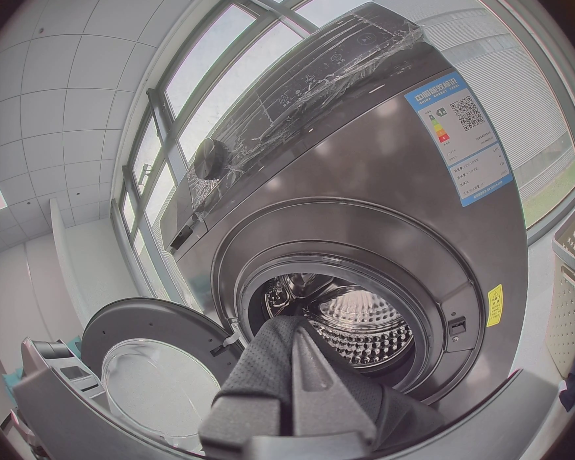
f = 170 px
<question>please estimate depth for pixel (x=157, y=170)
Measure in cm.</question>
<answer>About 167.3 cm from the camera.</answer>
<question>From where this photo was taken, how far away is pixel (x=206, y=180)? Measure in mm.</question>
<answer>Approximately 235 mm.</answer>
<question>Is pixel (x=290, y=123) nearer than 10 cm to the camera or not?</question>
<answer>No.</answer>
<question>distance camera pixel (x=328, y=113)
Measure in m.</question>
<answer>Roughly 0.142 m from the viewpoint.</answer>
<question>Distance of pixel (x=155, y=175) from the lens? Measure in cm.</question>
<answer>Roughly 172.8 cm.</answer>
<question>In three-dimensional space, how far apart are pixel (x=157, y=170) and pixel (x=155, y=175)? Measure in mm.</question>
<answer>That's roughly 104 mm.</answer>
